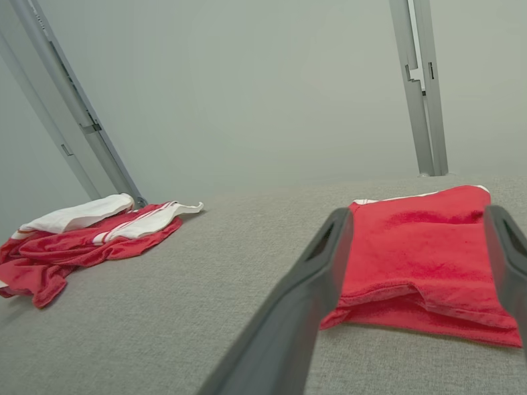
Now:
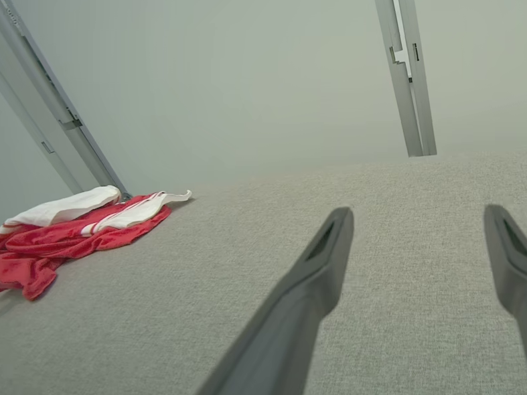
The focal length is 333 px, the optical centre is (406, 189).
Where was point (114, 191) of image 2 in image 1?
[128, 200]
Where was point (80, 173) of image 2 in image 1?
[97, 177]
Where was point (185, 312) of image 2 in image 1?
[190, 333]
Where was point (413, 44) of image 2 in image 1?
[429, 63]
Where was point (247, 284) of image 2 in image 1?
[253, 307]
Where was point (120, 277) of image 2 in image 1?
[128, 290]
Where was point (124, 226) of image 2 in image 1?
[135, 236]
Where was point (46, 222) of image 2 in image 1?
[60, 229]
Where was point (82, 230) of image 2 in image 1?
[94, 239]
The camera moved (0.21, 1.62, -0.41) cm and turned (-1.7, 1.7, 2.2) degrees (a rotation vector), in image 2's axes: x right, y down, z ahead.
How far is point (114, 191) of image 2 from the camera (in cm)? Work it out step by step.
Match in image 1: (128, 200)
Lens distortion: too large to triangulate
Depth ≈ 53.2 cm
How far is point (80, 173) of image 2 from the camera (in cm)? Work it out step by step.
Match in image 1: (97, 177)
Lens distortion: too large to triangulate
Depth ≈ 100.0 cm
